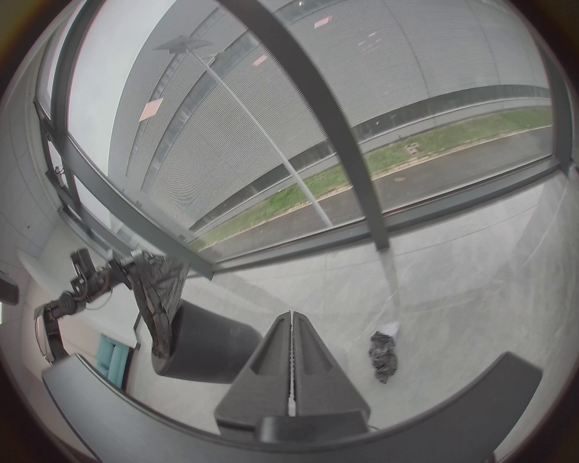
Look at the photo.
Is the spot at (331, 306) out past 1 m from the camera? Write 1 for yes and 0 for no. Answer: 0
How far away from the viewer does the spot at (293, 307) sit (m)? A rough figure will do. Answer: Approximately 0.74 m
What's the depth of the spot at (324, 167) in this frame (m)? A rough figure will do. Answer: Approximately 0.57 m
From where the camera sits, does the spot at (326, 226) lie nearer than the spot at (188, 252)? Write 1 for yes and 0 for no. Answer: 1
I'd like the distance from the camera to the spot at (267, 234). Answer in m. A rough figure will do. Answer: Approximately 0.95 m
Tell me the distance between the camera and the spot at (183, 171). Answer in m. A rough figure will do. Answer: Approximately 0.66 m
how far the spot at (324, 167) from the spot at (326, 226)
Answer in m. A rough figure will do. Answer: Approximately 0.35 m
